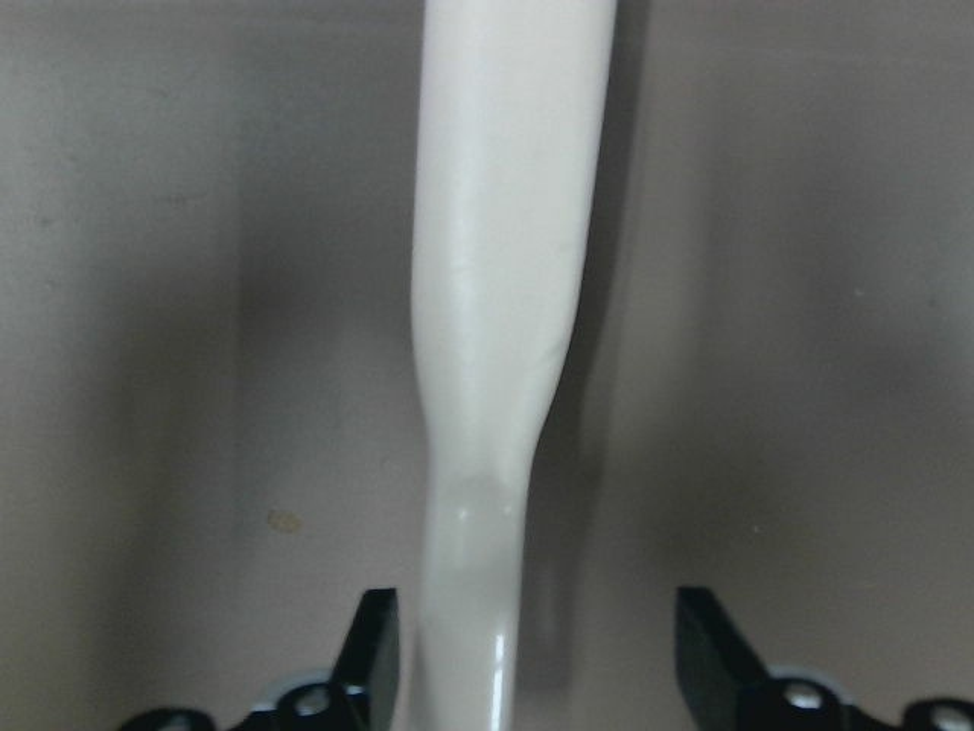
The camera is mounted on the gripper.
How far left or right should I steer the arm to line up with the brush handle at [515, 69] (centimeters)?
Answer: Probably 0.8 centimeters to the left.
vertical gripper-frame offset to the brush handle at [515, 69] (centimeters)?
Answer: Looks like 11.7 centimeters up.
